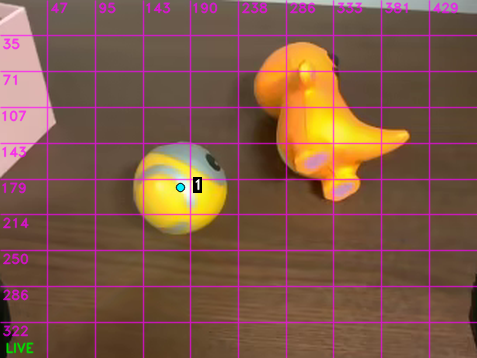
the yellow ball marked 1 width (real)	0.058 m.
